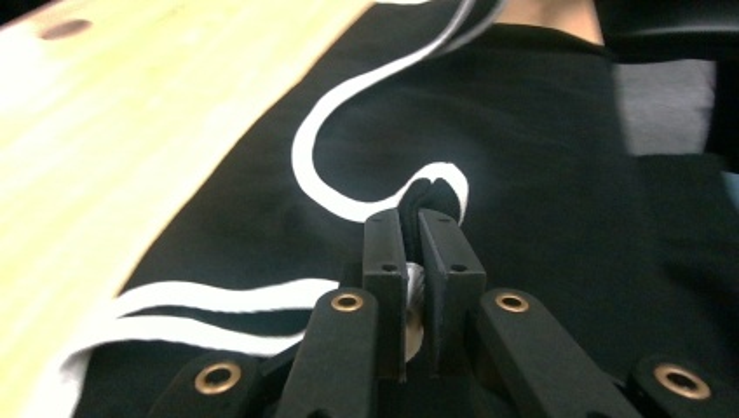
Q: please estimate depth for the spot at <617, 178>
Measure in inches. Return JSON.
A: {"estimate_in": 7.2}
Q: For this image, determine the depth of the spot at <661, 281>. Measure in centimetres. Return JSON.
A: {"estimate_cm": 14.6}
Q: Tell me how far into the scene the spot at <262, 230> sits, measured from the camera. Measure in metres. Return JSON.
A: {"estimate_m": 0.184}
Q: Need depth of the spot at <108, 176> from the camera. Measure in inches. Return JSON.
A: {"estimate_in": 9.0}
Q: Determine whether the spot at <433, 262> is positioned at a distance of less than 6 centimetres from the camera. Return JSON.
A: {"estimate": false}
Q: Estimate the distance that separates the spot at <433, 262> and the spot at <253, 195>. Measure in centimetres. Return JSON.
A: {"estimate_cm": 14.1}
